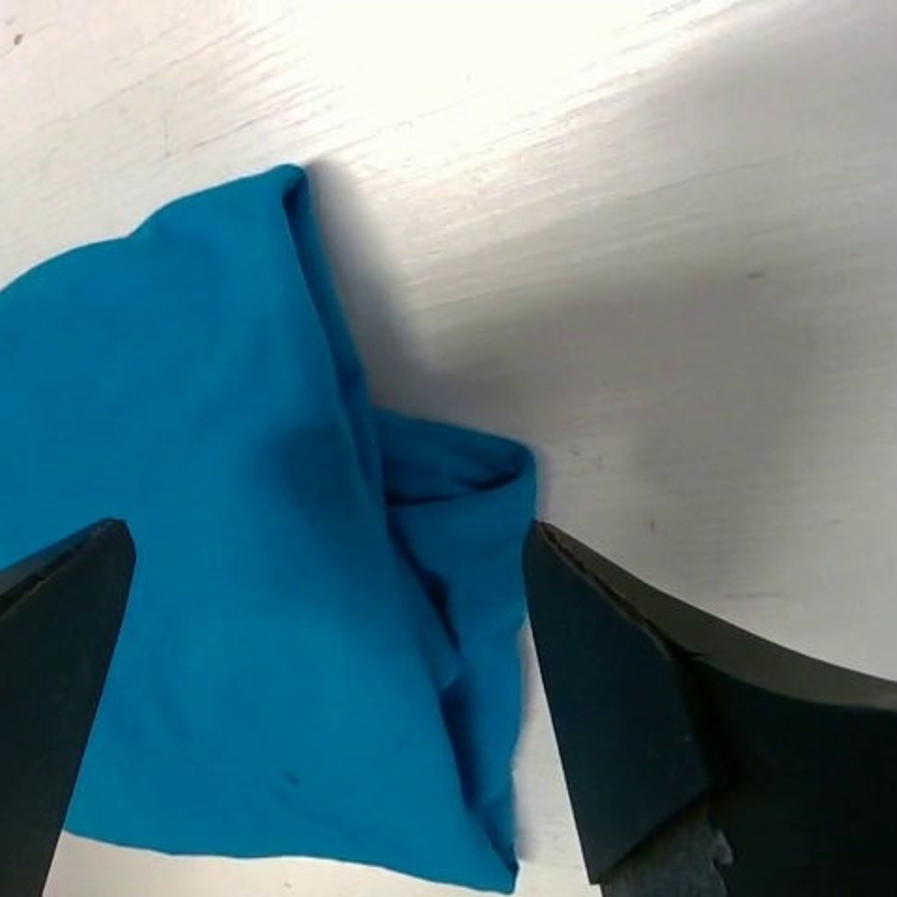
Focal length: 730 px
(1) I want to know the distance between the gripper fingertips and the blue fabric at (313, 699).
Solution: Measured from the fingertips, the blue fabric at (313, 699) is 9.8 cm away.
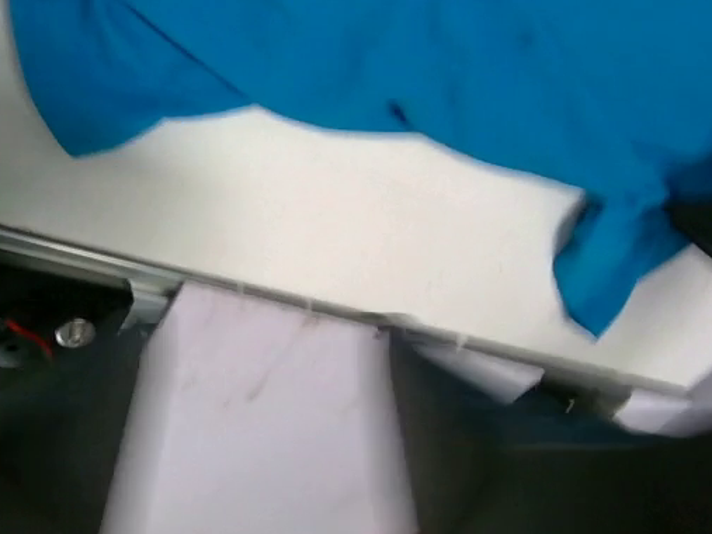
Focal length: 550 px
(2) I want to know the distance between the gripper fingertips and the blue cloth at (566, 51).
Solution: Measured from the fingertips, the blue cloth at (566, 51) is 25.3 cm away.
